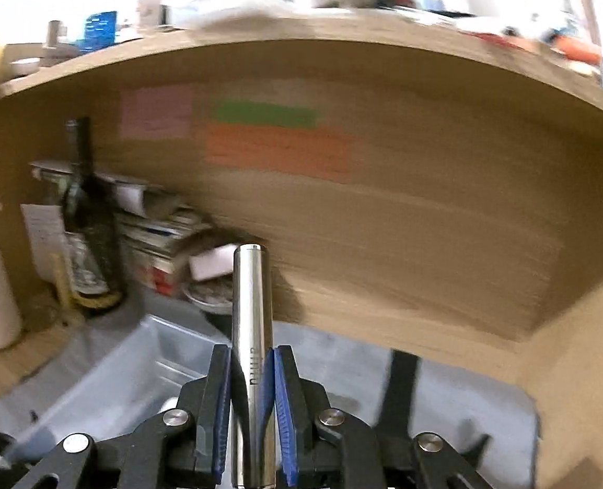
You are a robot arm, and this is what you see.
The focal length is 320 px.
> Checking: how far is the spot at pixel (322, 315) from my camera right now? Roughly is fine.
As far as I can tell, the spot at pixel (322, 315) is 48 centimeters from the camera.
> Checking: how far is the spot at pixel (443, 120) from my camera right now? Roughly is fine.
As far as I can tell, the spot at pixel (443, 120) is 34 centimeters from the camera.
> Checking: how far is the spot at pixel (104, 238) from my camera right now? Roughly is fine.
As far as I can tell, the spot at pixel (104, 238) is 34 centimeters from the camera.
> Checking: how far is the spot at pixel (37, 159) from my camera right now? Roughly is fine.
As far as I can tell, the spot at pixel (37, 159) is 38 centimeters from the camera.
